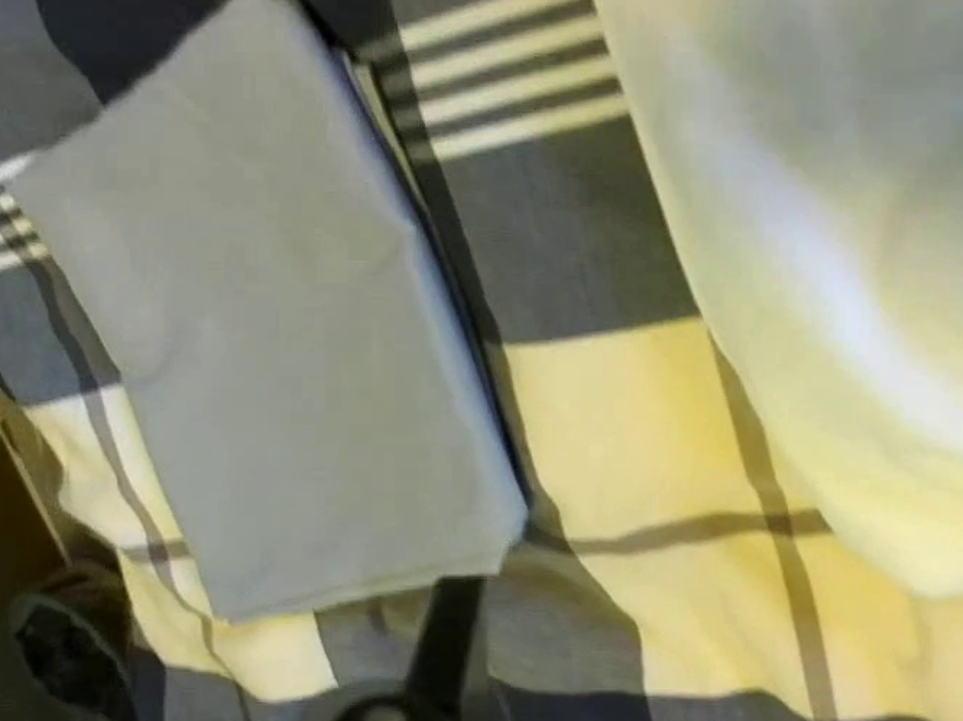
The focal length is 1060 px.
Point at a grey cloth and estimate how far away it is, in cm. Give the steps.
Position in the image: (213, 204)
Endpoints: (152, 74), (398, 589)
Apparent span = √((398 − 152)² + (589 − 74)²) = 571 px
Actual span ≈ 20.4 cm
Depth = focal length × actual span ÷ apparent span = 1060 × 20.4 ÷ 571 = 37.9 cm
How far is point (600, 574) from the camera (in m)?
0.392
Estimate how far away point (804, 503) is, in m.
0.342
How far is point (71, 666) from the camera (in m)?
1.620
